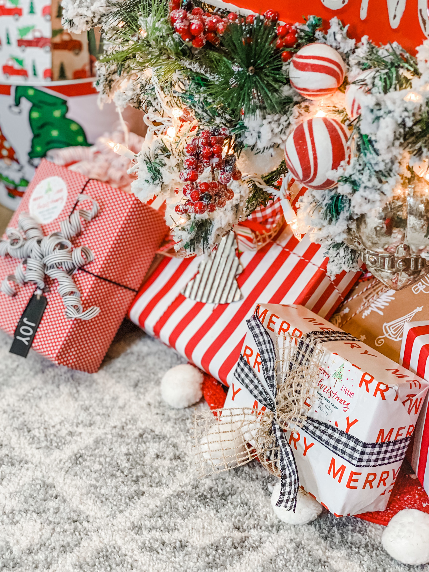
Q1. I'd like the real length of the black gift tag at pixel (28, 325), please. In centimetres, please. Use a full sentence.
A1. In the real world, the longest dimension of the black gift tag at pixel (28, 325) is about 8.7 centimetres.

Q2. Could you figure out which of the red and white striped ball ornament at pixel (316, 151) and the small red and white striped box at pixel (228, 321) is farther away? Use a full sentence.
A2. Ranking the red and white striped ball ornament at pixel (316, 151) and the small red and white striped box at pixel (228, 321) by depth, the farther comes out as the small red and white striped box.

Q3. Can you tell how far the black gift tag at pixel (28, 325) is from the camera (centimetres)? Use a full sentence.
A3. The black gift tag at pixel (28, 325) is at a depth of 97.4 centimetres.

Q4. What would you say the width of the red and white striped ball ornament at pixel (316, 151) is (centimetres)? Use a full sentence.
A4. Width-wise, the red and white striped ball ornament at pixel (316, 151) comes in at 6.7 centimetres.

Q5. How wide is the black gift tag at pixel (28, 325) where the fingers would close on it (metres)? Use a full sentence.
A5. For the black gift tag at pixel (28, 325), the width is 0.025 metres.

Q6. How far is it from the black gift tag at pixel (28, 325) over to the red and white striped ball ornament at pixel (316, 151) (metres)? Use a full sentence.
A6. In the real scene, the black gift tag at pixel (28, 325) and the red and white striped ball ornament at pixel (316, 151) are separated by 0.475 metres, point to point.

